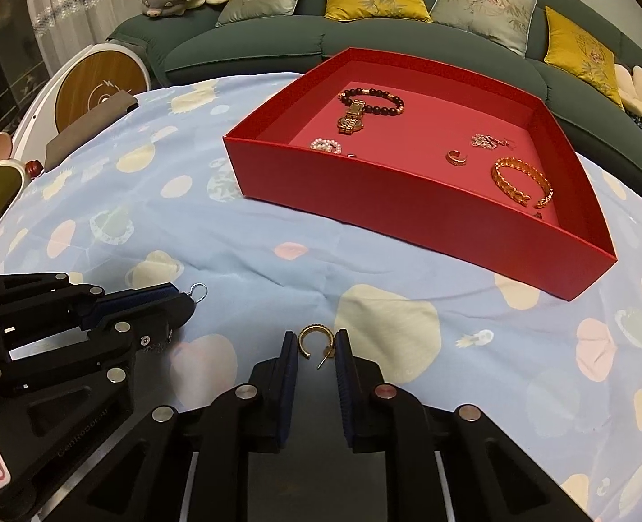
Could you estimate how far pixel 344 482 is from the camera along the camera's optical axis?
3.53 inches

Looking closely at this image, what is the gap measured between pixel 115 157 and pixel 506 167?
0.418 m

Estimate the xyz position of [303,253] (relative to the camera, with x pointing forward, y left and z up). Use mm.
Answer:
(156, 10, 4)

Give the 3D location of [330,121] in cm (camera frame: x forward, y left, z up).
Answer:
(23.7, -0.9, 13.1)

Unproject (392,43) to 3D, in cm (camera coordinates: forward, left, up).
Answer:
(59.9, -20.9, 62.8)

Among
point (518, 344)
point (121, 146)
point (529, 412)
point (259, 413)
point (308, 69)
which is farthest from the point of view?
point (308, 69)

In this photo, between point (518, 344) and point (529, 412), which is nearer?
point (529, 412)

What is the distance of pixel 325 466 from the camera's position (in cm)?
9.4

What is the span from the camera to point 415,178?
0.387ft

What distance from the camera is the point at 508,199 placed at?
0.176 m

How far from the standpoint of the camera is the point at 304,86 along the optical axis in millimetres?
206

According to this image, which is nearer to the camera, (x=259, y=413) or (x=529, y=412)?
(x=259, y=413)

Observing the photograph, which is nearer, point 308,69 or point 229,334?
point 229,334

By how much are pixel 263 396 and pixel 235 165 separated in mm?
136

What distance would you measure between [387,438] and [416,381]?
0.176 ft

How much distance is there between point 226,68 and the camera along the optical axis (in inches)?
30.66

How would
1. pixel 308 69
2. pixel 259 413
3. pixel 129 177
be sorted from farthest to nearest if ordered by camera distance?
pixel 308 69
pixel 129 177
pixel 259 413

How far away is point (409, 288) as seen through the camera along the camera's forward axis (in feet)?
0.453

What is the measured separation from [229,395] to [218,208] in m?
0.140

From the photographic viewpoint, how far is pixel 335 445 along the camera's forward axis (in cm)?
9.9

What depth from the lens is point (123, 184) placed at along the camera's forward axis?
0.213m

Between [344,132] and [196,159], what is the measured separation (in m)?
0.134

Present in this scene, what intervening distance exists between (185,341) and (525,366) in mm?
180
